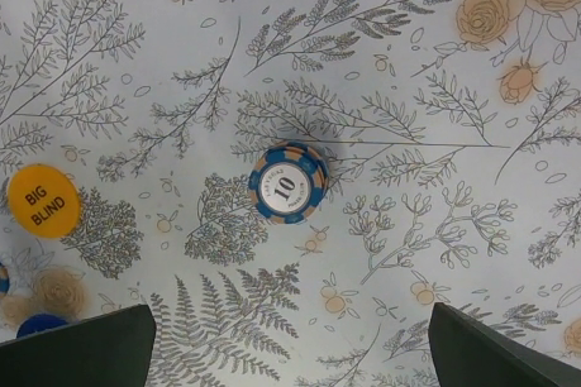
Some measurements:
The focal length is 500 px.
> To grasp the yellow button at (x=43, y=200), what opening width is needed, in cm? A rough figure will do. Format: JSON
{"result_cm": 5}
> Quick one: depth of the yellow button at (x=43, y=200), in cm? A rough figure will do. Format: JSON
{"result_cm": 32}
